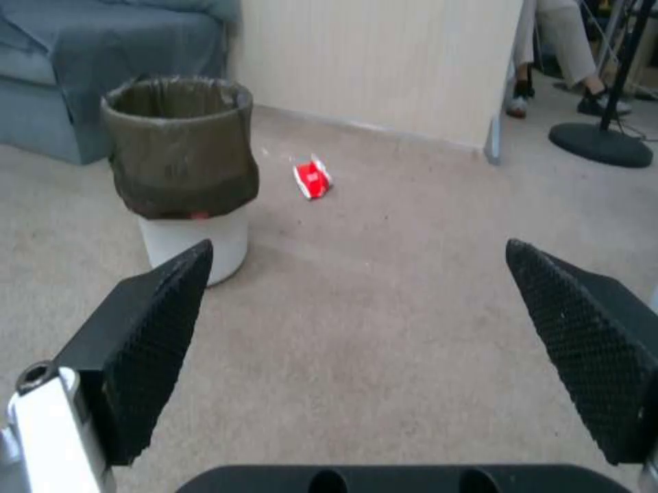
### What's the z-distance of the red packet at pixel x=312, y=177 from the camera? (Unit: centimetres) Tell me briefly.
The red packet at pixel x=312, y=177 sits about 100.3 cm away.

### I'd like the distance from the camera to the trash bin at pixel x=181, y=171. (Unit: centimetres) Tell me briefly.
53.7 cm.

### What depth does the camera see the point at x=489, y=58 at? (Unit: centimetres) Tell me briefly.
127.6 cm or so.

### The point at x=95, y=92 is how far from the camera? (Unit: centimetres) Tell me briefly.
Somewhere near 93.7 cm.

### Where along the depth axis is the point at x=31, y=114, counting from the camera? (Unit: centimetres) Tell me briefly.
Looks like 95.0 cm.

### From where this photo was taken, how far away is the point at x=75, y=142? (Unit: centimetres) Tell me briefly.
93.9 cm.

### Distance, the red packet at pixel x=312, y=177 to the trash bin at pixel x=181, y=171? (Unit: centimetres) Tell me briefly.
50.6 cm or so.

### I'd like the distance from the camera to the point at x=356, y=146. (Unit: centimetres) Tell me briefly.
129.6 cm or so.

